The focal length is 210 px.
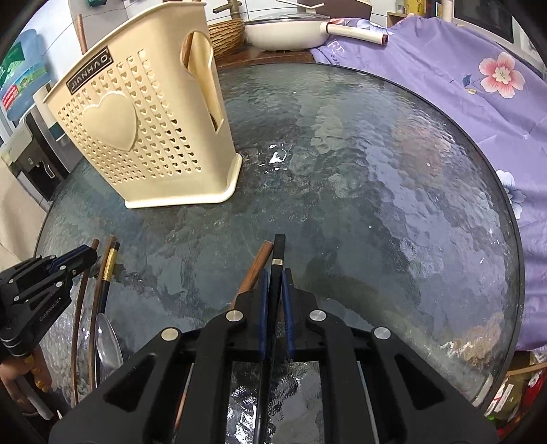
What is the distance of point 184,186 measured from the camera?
16.5cm

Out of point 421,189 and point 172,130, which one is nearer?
point 172,130

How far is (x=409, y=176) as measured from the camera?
169 mm

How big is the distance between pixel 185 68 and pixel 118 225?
0.584ft

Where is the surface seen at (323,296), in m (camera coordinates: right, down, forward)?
(0.032, 0.048, 0.124)

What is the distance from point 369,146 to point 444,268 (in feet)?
0.471

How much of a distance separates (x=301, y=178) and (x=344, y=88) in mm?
239

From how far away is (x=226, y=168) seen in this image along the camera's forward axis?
0.169 m

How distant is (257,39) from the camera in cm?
47.4

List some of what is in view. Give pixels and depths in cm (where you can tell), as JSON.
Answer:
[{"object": "purple flowered cloth", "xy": [461, 68]}, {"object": "white pan", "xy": [283, 30]}, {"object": "black chopstick", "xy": [279, 249], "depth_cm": 13.5}, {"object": "round textured glass table", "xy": [376, 153]}, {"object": "cream heart-pattern utensil holder", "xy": [143, 136], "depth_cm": 11.7}]

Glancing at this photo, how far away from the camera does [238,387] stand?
0.096 metres

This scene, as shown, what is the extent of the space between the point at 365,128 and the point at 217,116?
0.566ft

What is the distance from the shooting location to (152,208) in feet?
0.617

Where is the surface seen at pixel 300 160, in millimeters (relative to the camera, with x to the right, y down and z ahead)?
(26, -57, 195)

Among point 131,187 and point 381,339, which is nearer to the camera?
point 381,339

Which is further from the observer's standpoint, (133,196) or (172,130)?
(133,196)

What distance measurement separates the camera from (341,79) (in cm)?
32.3

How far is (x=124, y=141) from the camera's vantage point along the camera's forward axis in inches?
4.62
